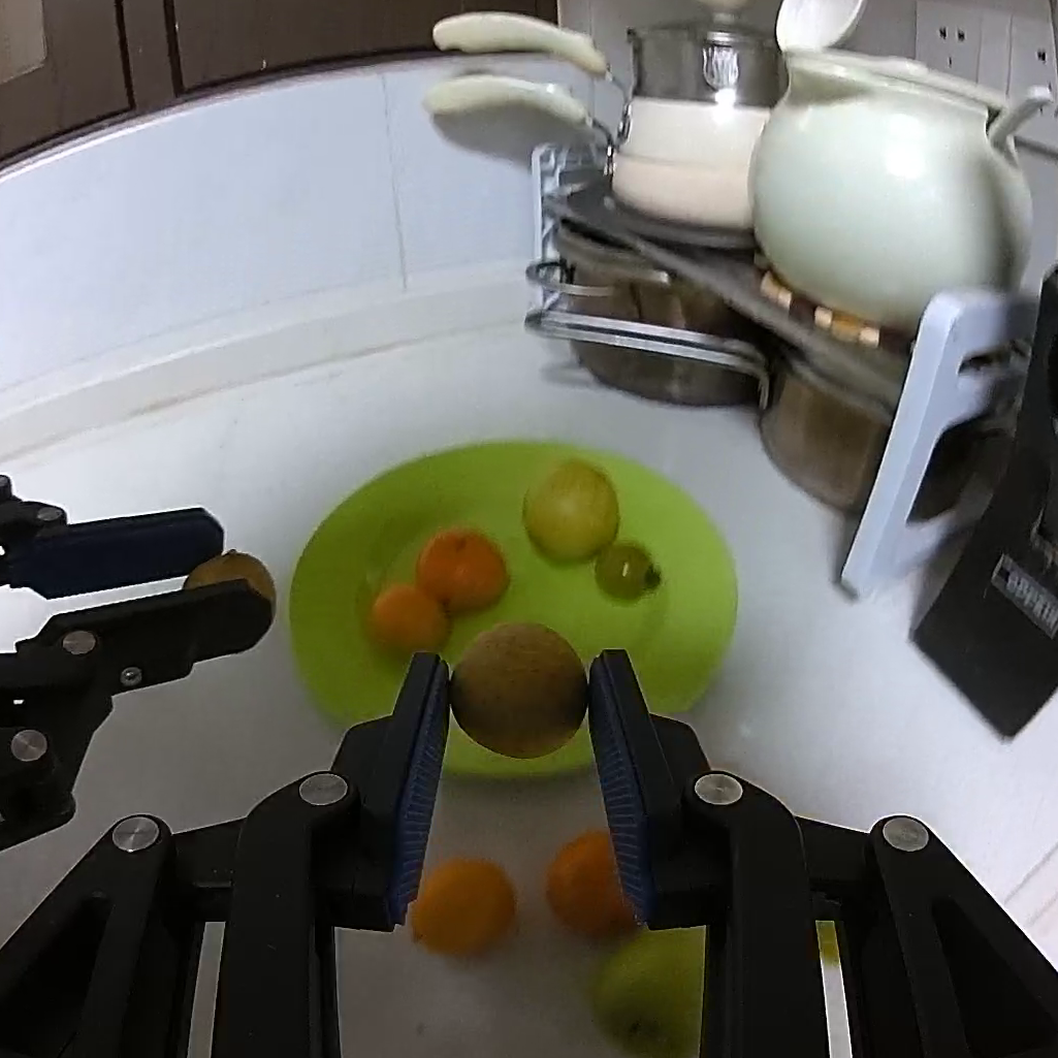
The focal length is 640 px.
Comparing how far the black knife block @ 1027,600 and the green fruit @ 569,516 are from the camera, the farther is the green fruit.
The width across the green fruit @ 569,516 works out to 4.9 centimetres.
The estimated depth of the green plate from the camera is 34.2 centimetres.
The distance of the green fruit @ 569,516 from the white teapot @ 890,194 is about 21.5 centimetres.
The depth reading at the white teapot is 21.5 centimetres.
